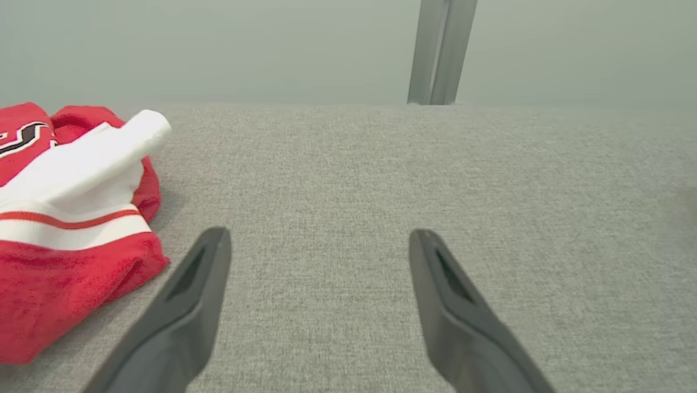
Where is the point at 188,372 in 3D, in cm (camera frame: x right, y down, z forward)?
(-2.9, 3.2, 7.7)

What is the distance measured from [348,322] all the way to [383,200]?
0.093m

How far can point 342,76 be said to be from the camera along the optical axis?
0.692 meters

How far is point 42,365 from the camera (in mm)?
166

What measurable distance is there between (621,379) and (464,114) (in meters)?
0.252

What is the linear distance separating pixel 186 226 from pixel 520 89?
2.072 feet

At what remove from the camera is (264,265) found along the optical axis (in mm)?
218

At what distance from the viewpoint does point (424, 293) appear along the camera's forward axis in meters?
0.093

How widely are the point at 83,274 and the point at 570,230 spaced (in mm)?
244

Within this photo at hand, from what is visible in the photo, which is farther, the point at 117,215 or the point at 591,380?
the point at 117,215

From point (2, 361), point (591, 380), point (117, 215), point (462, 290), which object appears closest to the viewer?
point (462, 290)

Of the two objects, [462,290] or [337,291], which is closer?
[462,290]

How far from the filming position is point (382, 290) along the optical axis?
0.210 meters

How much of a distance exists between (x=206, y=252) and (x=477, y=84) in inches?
27.24

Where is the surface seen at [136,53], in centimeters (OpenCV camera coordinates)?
(-31.2, -21.2, 64.2)

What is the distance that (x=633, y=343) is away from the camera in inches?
7.71

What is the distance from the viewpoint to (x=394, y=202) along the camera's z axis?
0.873 ft

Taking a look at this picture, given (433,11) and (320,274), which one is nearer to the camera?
(320,274)

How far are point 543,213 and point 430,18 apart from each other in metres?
0.469

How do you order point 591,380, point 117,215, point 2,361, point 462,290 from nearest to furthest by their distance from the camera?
point 462,290
point 2,361
point 591,380
point 117,215

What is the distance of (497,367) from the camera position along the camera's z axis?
0.071 m

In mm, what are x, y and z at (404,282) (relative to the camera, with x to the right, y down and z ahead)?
(26, 41, 216)

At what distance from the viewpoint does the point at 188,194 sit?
10.34 inches
